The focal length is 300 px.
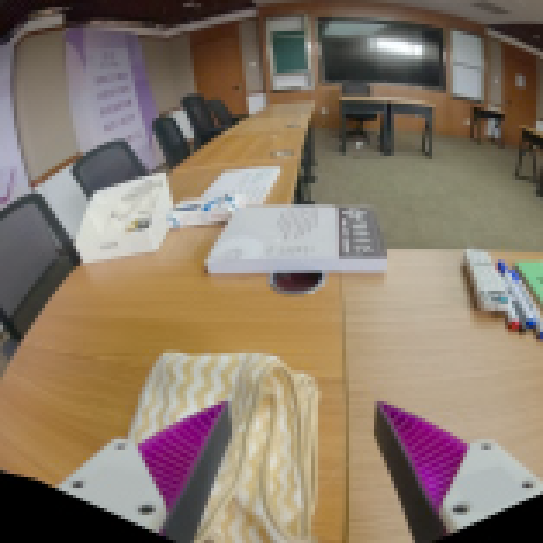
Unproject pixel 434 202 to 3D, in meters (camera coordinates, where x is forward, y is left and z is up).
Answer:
(2.264, -1.358, 0.614)

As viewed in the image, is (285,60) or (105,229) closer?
(105,229)

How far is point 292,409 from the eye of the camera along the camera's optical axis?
0.754ft

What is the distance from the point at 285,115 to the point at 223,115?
52.52 inches

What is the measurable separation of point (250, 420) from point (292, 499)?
7.0 cm

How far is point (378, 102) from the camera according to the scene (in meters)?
3.181

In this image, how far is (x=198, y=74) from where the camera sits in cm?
471.5

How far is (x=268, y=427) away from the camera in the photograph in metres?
0.210

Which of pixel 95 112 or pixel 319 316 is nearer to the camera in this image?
pixel 319 316

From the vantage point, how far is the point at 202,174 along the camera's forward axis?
0.992m

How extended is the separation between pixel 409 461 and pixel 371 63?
18.757 feet

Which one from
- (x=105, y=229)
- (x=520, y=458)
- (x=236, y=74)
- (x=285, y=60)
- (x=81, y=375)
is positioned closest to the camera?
(x=520, y=458)

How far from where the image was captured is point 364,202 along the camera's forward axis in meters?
2.347

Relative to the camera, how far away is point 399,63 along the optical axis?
4012 millimetres

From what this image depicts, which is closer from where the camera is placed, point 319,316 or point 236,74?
point 319,316

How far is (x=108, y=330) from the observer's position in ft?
1.371

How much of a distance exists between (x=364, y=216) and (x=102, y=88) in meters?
3.844

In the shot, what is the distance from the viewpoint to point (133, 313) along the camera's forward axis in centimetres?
44.3

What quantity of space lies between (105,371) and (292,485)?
29.5 cm

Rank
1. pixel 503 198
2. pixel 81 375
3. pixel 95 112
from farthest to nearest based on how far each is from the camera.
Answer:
pixel 95 112 → pixel 503 198 → pixel 81 375

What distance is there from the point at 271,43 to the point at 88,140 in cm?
351.2

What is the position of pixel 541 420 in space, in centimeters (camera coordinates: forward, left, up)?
(19.3, -28.8, -15.8)

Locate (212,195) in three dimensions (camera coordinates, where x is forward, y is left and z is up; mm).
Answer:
(776, 158, 202)
